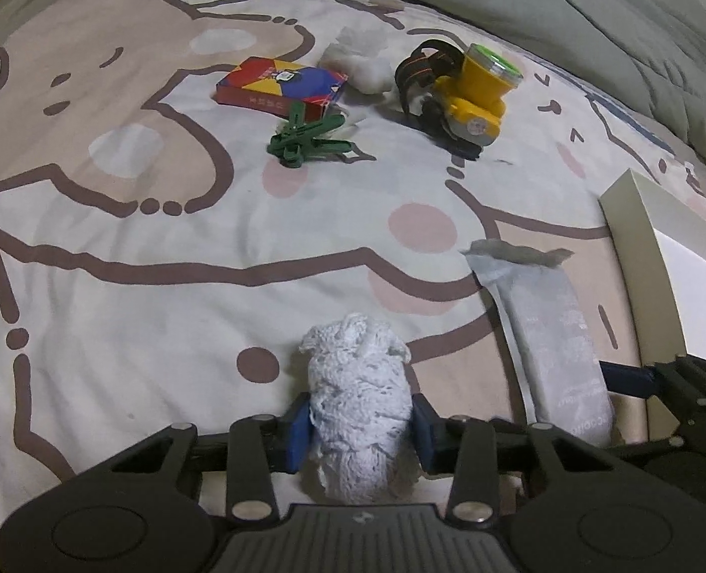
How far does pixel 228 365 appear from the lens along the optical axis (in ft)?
0.544

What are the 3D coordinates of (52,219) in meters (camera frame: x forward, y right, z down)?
(0.169, -0.181, -0.045)

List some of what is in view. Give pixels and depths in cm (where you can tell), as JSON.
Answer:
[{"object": "white wad", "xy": [363, 60], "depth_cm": 27.5}, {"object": "white knitted roll", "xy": [358, 400], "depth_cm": 12.6}, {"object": "grey-green duvet", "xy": [564, 0]}, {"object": "yellow headlamp", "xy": [469, 95], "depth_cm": 26.4}, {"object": "pouch", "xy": [549, 340], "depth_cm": 19.8}]

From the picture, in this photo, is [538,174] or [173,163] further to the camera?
[538,174]

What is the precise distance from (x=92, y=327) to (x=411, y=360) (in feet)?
0.539

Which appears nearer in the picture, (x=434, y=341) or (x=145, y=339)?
(x=145, y=339)

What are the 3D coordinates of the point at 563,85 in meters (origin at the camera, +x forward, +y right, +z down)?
(0.369, 0.262, -0.261)

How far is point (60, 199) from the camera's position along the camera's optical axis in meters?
0.177

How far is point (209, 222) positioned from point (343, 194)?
0.085 meters

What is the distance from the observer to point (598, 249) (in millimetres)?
275

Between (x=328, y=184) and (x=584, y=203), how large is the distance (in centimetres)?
24.6

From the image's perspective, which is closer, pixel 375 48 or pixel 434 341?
pixel 434 341

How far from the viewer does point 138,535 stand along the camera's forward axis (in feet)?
0.148

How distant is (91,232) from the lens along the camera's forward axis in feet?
0.576

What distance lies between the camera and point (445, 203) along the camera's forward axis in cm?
25.0

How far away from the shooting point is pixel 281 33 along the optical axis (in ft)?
1.007

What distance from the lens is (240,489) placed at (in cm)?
6.5

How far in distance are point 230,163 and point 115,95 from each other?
0.136 meters
